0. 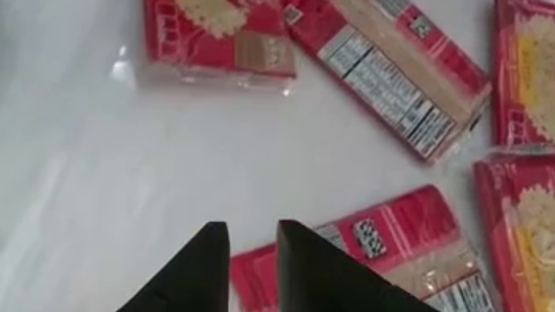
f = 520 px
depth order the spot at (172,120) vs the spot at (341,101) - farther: The spot at (341,101)
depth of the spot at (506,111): 416 mm
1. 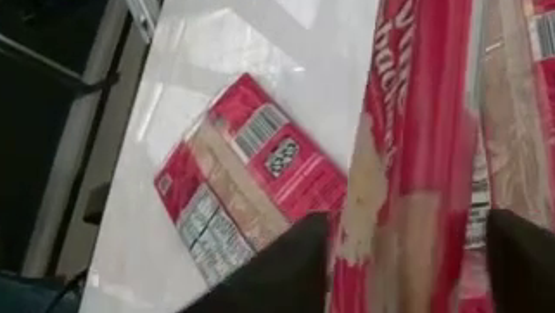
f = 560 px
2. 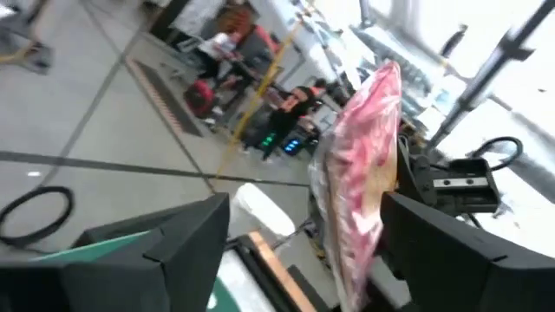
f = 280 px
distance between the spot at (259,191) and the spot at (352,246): 1691 mm
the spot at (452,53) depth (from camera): 3502 mm
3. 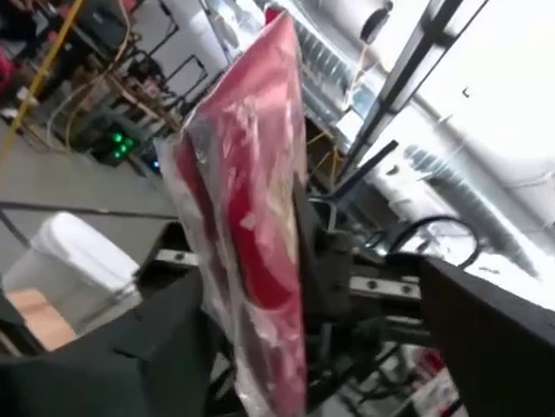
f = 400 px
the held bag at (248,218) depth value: 82 mm
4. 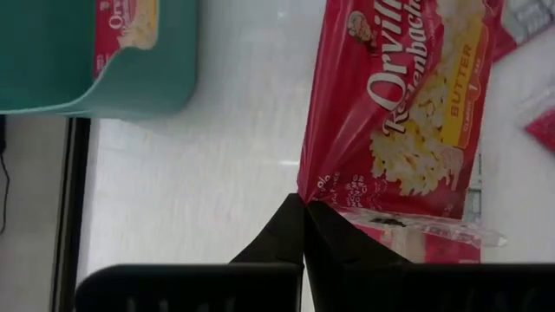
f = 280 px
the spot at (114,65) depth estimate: 199 mm
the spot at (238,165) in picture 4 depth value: 292 mm
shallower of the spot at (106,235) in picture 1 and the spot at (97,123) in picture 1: The spot at (106,235) in picture 1
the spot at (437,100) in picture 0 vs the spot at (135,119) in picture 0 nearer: The spot at (135,119) in picture 0
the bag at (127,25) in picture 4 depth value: 288 mm
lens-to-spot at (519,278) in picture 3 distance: 4058 mm
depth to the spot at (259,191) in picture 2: 1844 mm
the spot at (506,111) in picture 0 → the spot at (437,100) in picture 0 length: 61 mm
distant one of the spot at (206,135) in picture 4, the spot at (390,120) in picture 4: The spot at (206,135) in picture 4
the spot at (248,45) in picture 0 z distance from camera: 348 mm
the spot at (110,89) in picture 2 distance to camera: 2666 mm
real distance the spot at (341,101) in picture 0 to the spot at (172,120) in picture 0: 125 mm
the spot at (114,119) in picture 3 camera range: 4393 mm
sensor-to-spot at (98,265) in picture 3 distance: 1464 mm
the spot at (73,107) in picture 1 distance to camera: 2531 mm
